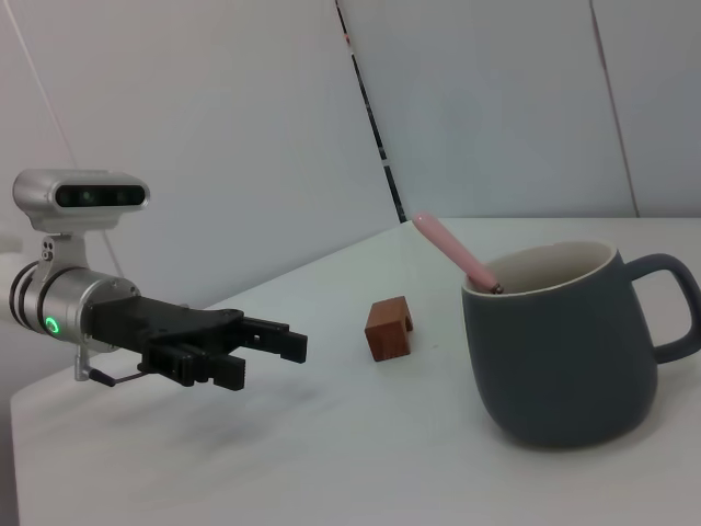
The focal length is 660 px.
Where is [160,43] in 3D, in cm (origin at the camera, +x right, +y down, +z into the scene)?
(-24.9, -27.9, 84.5)

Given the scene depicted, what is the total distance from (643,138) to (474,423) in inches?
15.43

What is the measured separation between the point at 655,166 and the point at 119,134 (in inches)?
24.38

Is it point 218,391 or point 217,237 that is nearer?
point 218,391

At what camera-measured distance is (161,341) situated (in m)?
0.424

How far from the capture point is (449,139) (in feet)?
2.856

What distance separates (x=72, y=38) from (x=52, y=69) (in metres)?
0.045

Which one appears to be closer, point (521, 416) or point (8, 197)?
point (521, 416)

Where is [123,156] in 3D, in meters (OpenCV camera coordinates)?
(-0.296, -0.136, 0.841)

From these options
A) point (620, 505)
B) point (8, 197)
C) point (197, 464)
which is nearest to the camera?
point (620, 505)

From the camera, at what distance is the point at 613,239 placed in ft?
2.084

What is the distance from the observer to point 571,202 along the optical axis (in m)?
0.749

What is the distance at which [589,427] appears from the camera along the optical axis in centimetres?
33.0

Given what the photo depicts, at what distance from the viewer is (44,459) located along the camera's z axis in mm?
540

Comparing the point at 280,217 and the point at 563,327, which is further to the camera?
the point at 280,217

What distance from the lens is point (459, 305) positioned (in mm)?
591

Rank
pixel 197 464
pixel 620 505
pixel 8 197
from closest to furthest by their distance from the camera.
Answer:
pixel 620 505
pixel 197 464
pixel 8 197

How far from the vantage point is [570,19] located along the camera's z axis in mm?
656

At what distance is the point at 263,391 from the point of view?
1.763 ft

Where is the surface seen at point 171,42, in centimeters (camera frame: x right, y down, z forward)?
(-23.7, -28.3, 85.0)

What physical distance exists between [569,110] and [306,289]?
0.363 meters

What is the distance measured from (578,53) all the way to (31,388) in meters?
0.695

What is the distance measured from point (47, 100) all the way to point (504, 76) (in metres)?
0.538
